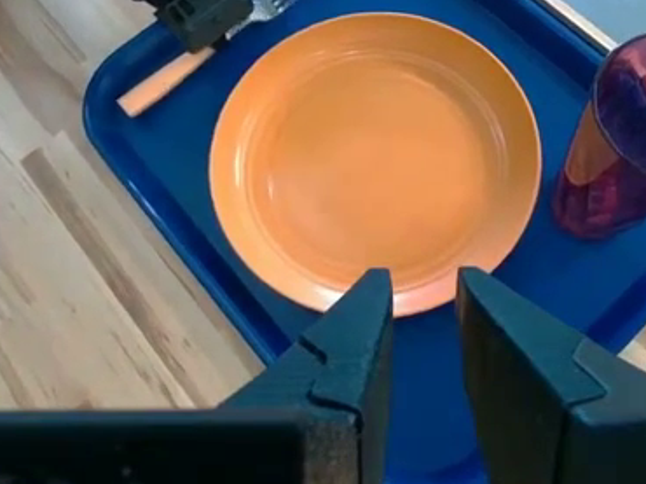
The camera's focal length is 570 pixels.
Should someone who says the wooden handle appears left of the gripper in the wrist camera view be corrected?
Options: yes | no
no
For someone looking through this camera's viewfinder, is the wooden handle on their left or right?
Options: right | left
left
